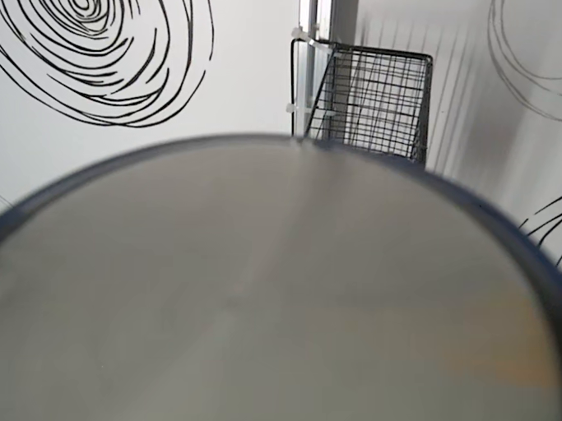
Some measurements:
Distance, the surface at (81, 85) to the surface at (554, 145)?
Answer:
Taking depth into account, the surface at (81, 85) and the surface at (554, 145) are 523 millimeters apart.
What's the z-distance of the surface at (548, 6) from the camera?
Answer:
Looking through the camera, the surface at (548, 6) is about 474 millimeters away.
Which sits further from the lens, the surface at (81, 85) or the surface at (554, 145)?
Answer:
Of the surface at (554, 145) and the surface at (81, 85), the camera is farther from the surface at (81, 85).
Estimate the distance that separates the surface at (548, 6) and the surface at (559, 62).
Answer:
Taking depth into account, the surface at (548, 6) and the surface at (559, 62) are 50 millimeters apart.
